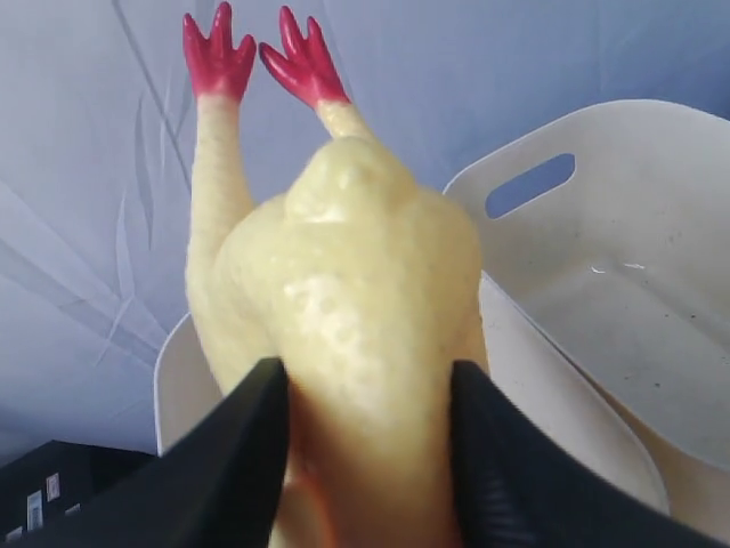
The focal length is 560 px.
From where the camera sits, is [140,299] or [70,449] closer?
[140,299]

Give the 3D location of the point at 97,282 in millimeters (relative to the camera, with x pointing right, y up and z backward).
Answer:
(-221, -28, -470)

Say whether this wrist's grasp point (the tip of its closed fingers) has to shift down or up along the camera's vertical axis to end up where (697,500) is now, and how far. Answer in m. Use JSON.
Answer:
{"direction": "down", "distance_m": 0.065}

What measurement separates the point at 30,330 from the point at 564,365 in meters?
0.435

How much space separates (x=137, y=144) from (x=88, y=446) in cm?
49.1

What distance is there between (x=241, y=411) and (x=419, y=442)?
3.3 cm

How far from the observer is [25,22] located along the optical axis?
1.131 ft

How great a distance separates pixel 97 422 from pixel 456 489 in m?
0.575

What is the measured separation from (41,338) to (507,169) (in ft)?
1.341

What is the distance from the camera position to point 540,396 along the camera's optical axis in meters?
0.256

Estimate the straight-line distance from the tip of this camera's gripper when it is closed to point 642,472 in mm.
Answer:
140

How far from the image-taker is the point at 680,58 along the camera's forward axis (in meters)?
0.612

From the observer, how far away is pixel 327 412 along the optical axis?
10.4cm

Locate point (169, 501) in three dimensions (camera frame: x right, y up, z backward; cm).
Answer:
(-2.3, -3.0, -6.8)

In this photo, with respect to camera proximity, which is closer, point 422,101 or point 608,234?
point 608,234

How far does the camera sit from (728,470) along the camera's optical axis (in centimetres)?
19.4

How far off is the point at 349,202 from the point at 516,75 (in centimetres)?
47.0

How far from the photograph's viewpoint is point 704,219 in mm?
390

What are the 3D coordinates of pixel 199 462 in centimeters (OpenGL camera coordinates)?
(-2.3, -2.9, -7.7)

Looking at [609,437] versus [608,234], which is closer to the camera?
[609,437]

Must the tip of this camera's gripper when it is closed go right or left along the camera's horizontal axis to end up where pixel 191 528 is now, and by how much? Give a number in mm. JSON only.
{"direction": "left", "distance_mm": 20}

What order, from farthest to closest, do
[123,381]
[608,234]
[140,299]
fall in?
[123,381], [140,299], [608,234]

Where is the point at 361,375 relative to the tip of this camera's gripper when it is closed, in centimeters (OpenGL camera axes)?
(-0.2, 0.9, 1.7)

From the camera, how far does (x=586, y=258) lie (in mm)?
462

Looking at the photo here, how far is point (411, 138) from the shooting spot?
51.9cm

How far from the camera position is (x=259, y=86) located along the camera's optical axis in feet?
1.402

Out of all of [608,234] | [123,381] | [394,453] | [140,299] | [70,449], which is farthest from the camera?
[70,449]
